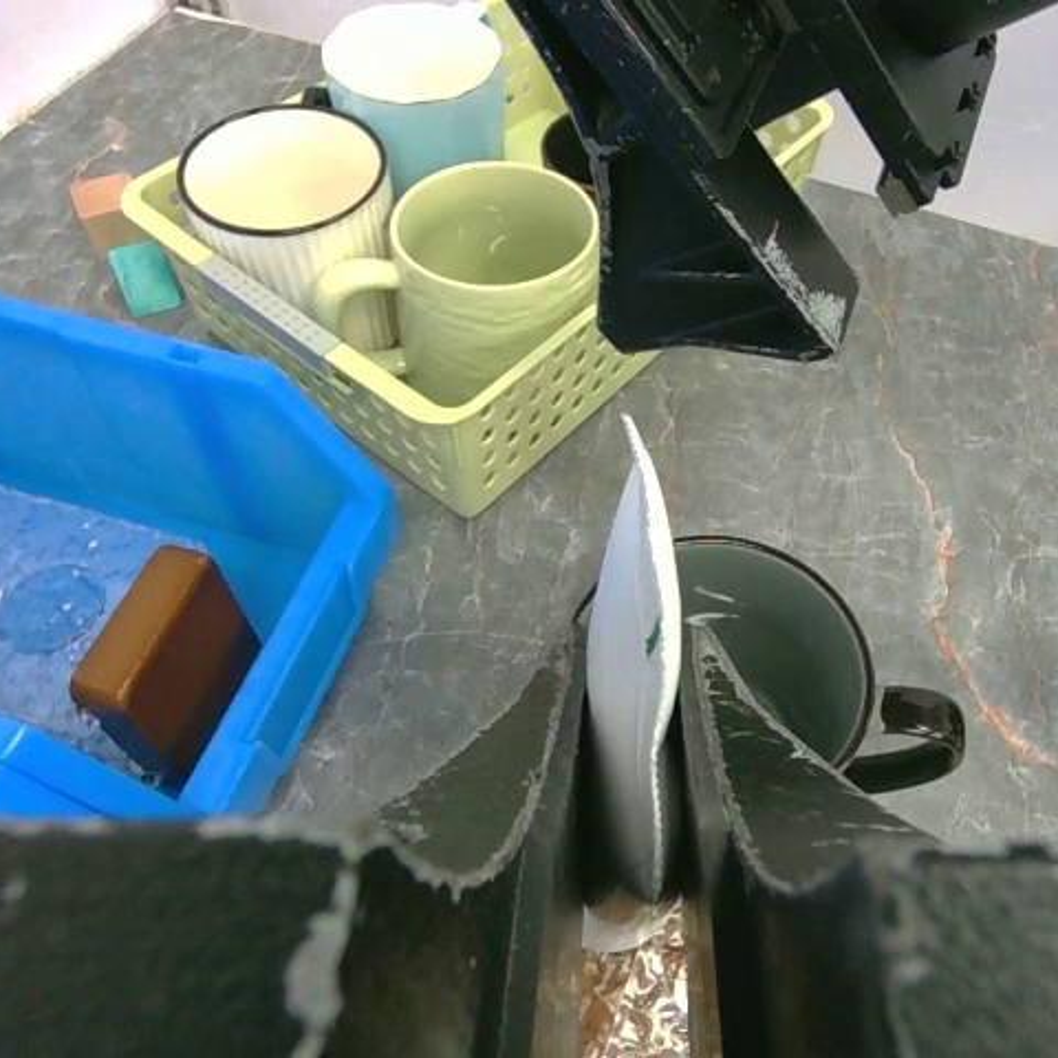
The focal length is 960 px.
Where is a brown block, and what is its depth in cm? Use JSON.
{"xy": [170, 655], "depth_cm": 31.2}
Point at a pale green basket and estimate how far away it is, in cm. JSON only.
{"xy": [461, 450], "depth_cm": 38.2}
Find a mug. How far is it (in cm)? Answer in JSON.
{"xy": [494, 236], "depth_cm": 47.2}
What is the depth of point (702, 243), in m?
0.212
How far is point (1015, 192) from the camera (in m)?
0.597
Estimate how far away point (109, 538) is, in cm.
33.3
